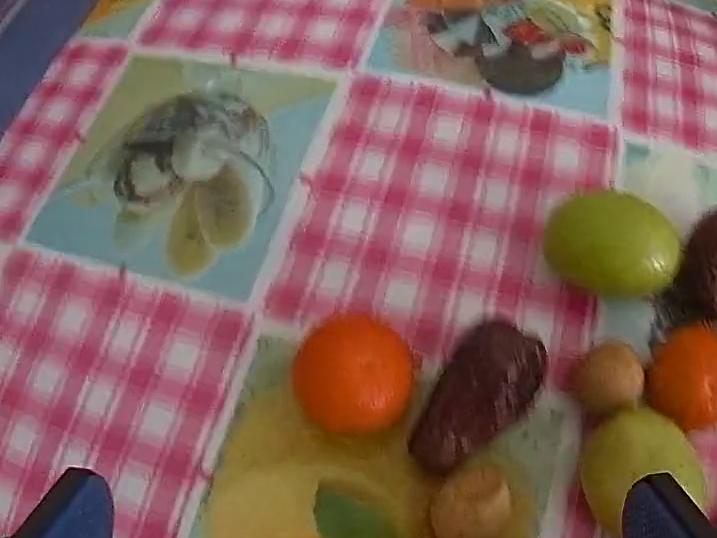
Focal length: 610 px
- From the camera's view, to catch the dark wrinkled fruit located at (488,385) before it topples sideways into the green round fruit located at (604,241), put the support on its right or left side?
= right
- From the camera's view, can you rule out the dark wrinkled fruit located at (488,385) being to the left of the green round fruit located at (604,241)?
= no
